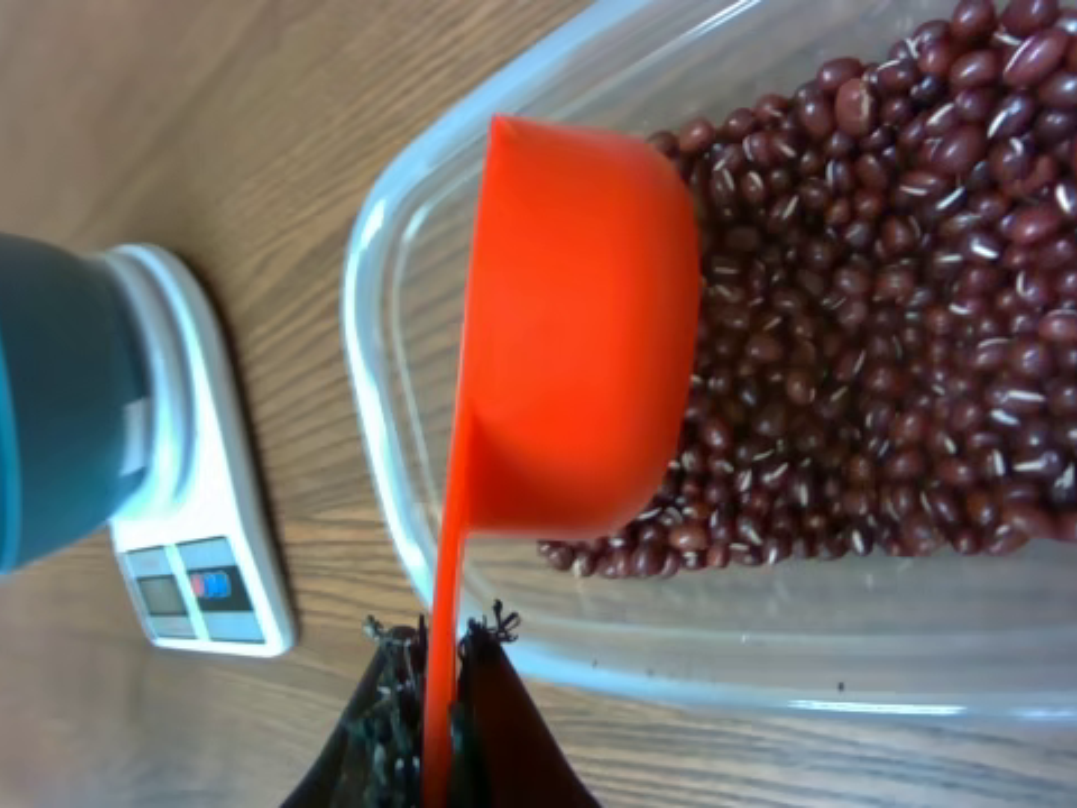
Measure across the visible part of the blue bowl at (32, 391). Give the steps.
True span ~ 13.9 cm
Opposite edges: (1, 234), (64, 546)
Apparent span = sqrt((64 - 1)**2 + (546 - 234)**2) = 318 px
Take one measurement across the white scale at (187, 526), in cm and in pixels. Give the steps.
True span ~ 21.3 cm
Opposite edges: (122, 245), (219, 651)
Apparent span = sqrt((219 - 122)**2 + (651 - 245)**2) = 417 px
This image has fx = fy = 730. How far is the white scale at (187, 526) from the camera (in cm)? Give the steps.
Depth = focal length * true span / apparent span = 730 * 21.3 / 417 = 37.3 cm
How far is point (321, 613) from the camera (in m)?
0.333
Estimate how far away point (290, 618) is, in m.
0.345
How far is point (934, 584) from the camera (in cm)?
13.6
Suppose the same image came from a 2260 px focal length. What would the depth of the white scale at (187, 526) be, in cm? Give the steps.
Depth = focal length * true span / apparent span = 2260 * 21.3 / 417 = 115.4 cm
